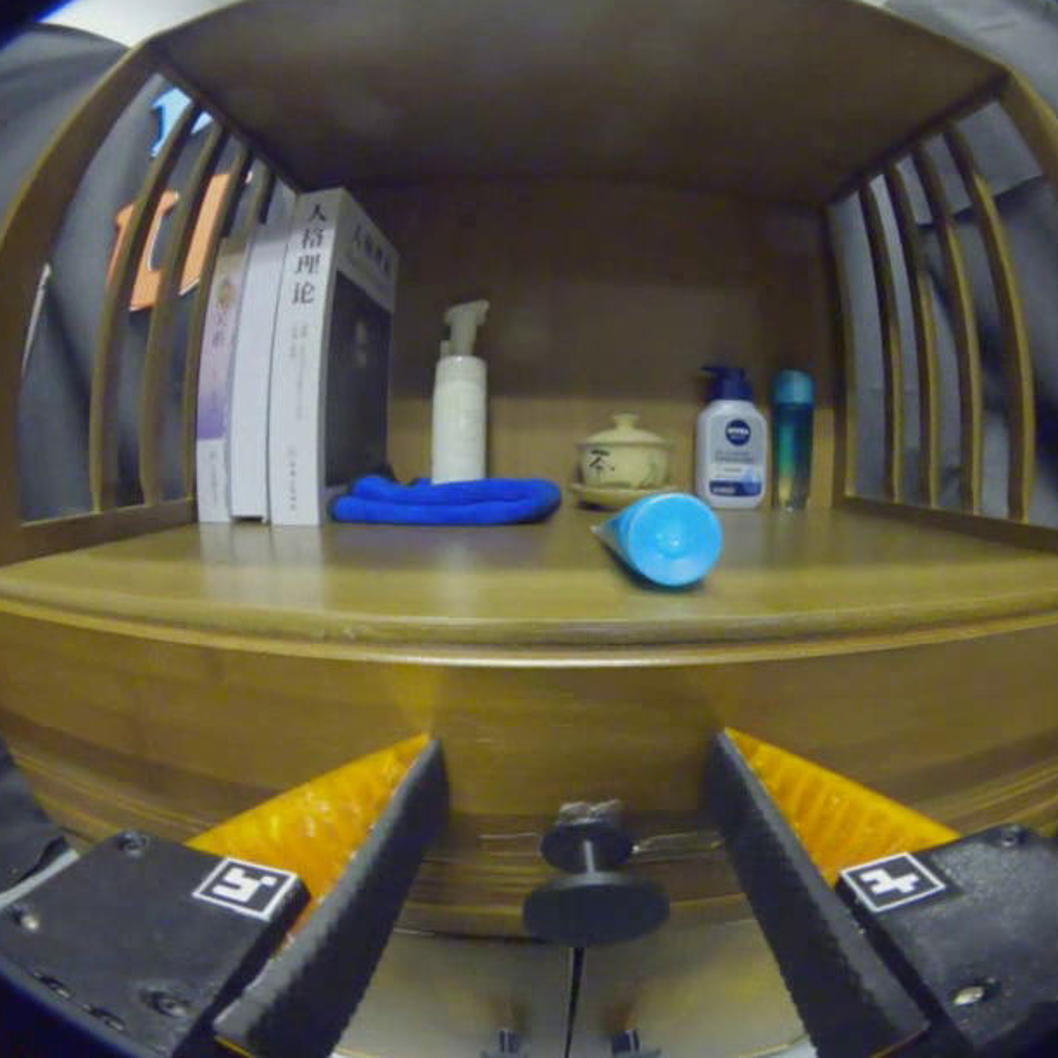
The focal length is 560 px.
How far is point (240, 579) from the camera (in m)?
0.177
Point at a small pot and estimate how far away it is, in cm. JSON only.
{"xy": [623, 453], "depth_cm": 40.6}
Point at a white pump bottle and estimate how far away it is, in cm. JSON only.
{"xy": [463, 378], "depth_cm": 42.5}
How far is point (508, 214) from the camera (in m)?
0.447
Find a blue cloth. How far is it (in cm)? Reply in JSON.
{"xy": [463, 499], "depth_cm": 34.3}
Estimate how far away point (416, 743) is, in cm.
13.4
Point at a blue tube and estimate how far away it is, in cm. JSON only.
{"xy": [663, 534], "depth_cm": 17.3}
